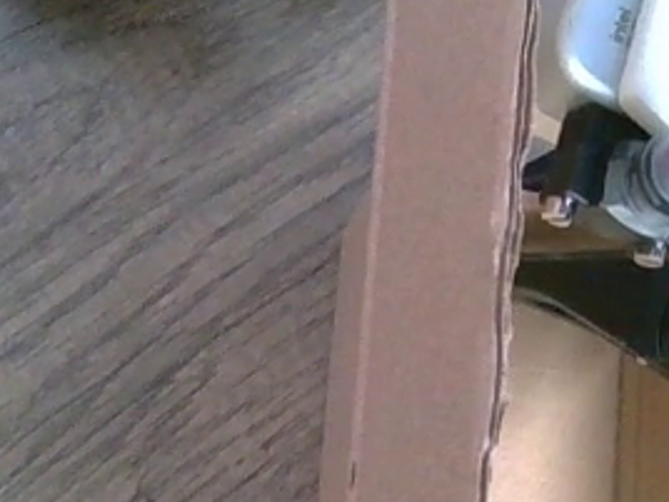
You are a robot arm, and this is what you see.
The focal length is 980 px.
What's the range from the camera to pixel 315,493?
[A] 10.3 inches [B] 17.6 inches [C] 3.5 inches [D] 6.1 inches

A

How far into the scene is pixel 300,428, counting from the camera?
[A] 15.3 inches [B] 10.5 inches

B

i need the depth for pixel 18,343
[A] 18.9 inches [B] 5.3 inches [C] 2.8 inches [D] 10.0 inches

D

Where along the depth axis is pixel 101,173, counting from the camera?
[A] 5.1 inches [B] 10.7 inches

B

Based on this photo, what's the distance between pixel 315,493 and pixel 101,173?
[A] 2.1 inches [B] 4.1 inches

B

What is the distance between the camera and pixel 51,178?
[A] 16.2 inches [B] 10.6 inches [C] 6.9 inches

B

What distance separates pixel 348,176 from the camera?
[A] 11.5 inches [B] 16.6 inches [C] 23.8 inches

A

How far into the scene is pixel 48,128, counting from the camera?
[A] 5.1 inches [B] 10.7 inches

B

